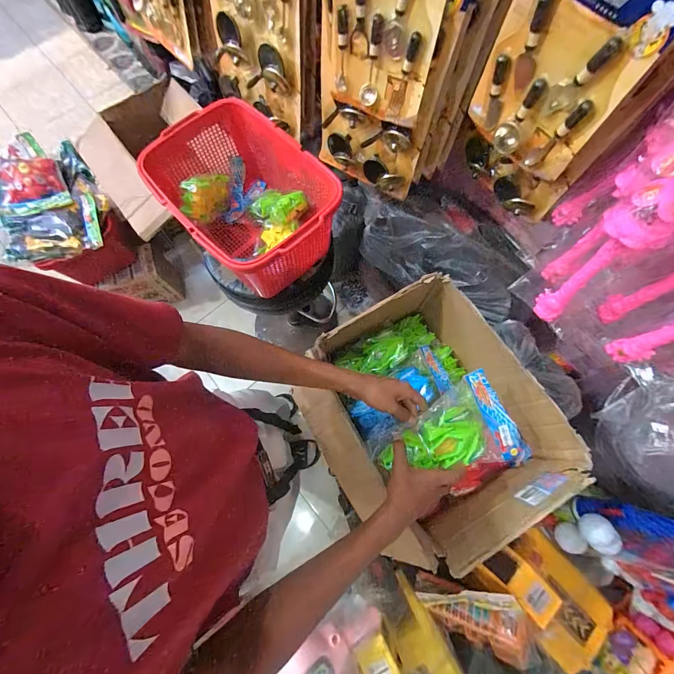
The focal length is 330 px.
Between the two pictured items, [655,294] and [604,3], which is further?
[655,294]

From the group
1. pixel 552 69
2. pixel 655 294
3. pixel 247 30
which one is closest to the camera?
pixel 552 69

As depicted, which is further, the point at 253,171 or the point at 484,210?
the point at 484,210

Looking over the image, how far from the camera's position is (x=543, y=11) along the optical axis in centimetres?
44.7

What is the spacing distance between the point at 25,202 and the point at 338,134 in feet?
3.193

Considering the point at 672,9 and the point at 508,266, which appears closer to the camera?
the point at 672,9

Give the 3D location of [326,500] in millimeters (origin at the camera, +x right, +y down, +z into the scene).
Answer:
(-42, 636, 1302)

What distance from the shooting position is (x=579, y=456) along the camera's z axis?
1.864ft

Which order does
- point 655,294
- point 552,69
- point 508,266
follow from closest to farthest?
point 552,69, point 655,294, point 508,266

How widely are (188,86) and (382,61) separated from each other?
1122 mm

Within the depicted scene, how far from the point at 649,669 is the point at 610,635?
114mm

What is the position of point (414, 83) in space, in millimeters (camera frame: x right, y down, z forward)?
(142, -468, 600)

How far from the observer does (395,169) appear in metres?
0.804

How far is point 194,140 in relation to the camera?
2.424ft

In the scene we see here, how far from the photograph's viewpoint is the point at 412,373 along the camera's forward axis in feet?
2.338

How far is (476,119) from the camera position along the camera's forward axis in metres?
0.617

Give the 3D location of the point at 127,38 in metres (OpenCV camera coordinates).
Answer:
(-1.109, -1.586, 1.682)

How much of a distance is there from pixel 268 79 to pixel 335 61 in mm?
208

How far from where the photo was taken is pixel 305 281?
2.750ft

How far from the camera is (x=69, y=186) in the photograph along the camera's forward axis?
41.72 inches

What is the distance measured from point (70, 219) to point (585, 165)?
4.442 feet

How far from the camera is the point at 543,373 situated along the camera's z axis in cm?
80.9

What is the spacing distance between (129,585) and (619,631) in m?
1.239
